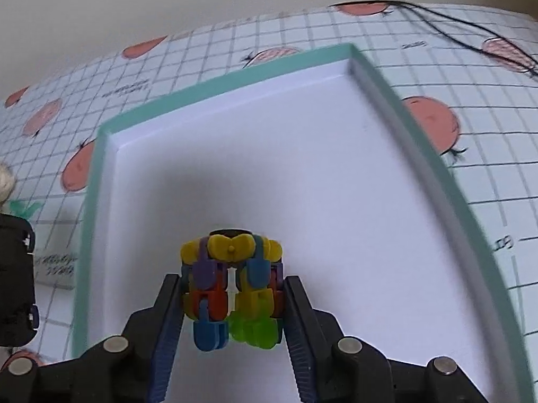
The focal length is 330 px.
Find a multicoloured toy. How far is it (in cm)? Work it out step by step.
Location: (253, 256)
Edge pixels: (186, 291), (281, 287)
Apparent size = sqrt((281 - 186)**2 + (291 - 287)**2) = 95 px
Real size ~ 3.2 cm
Depth = focal length * real size / apparent size = 330 * 3.2 / 95 = 11.1 cm
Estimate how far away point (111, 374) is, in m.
0.065
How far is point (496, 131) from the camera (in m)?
0.190
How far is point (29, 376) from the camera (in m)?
0.060
